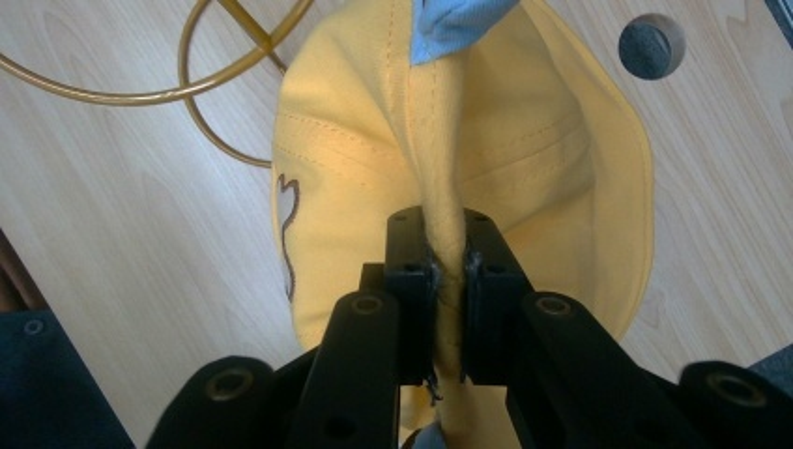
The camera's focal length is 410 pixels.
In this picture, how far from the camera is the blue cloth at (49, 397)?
It's about 14 inches away.
